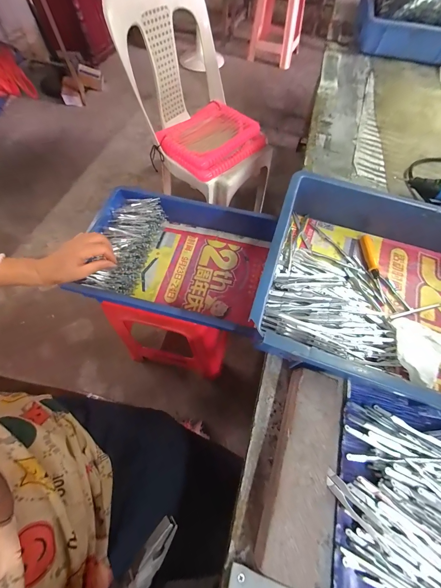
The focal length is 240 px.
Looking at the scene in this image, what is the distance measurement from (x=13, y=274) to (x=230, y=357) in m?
0.74

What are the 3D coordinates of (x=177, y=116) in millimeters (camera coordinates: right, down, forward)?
(-173, -721, 972)

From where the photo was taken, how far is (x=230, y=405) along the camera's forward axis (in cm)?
83.0

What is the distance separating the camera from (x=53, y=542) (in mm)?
247

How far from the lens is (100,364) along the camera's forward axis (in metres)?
0.92

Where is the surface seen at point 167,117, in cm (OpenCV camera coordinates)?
(-20.8, -69.0, 93.6)

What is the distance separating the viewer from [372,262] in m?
0.37

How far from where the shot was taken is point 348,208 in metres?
0.40

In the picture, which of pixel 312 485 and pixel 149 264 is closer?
pixel 312 485

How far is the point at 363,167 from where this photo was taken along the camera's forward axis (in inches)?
20.08

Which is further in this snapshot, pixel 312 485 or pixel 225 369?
pixel 225 369

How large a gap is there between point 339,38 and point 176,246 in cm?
92.9

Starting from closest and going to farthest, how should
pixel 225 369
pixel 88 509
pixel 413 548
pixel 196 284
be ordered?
1. pixel 413 548
2. pixel 88 509
3. pixel 196 284
4. pixel 225 369

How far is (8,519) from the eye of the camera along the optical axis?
0.659 feet

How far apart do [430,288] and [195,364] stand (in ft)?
2.04

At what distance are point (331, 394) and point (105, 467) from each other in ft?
1.03

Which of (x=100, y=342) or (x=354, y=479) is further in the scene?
(x=100, y=342)

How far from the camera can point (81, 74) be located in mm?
1798

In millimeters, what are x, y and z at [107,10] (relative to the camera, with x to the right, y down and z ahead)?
(-305, -762, 645)

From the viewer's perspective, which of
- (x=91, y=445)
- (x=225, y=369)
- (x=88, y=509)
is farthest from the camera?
(x=225, y=369)

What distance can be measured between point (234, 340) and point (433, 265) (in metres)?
0.69

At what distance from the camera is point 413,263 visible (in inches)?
15.59

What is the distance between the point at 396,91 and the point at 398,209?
1.847 ft
